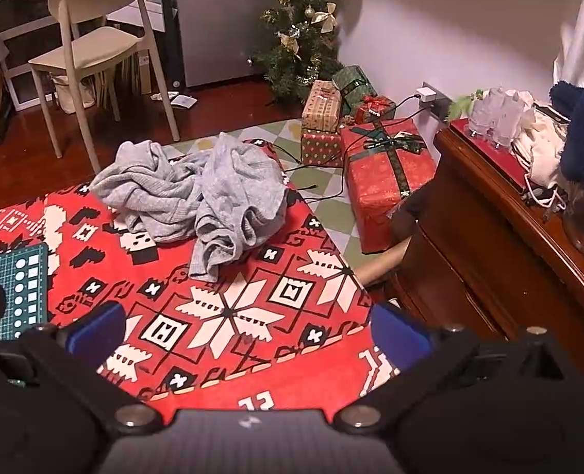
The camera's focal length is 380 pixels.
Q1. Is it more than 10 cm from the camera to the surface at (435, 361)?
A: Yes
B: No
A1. B

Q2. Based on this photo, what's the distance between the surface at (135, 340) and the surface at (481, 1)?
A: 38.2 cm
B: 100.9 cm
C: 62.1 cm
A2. B

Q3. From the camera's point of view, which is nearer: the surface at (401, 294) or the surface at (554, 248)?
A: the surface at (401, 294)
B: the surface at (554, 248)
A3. B

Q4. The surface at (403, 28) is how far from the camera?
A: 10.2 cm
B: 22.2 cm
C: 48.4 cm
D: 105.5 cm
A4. D

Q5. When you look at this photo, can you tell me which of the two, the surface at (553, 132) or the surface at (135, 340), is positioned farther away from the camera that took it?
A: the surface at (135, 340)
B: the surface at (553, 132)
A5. B

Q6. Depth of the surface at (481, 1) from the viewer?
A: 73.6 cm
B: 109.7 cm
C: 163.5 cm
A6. A

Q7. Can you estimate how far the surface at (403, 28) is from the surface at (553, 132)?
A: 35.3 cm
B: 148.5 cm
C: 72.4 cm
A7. C

